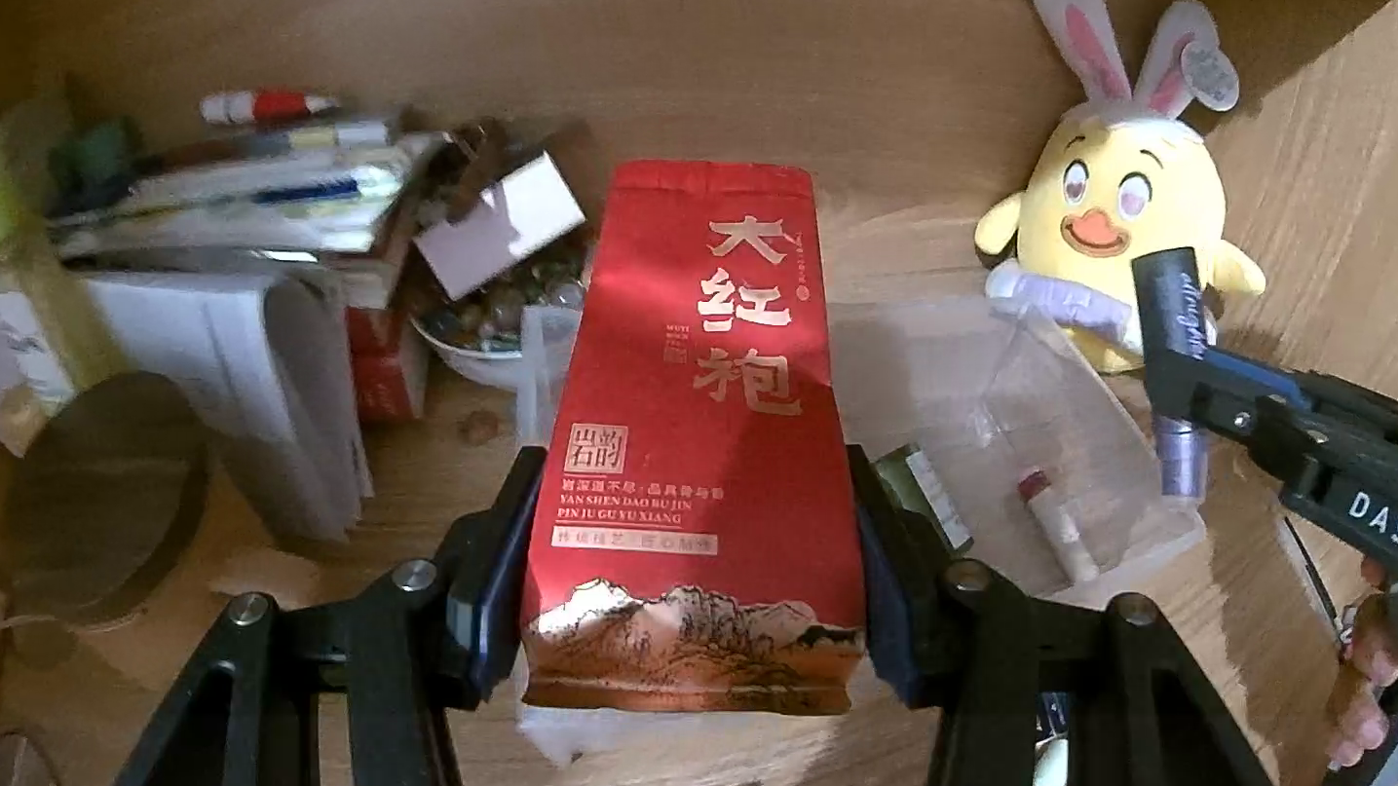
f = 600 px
I want a half-size crop that includes the plush chick. Which half do I discard, left or right? left
Could the gripper sweep through the whole right half of the photo and hit the plush chick? yes
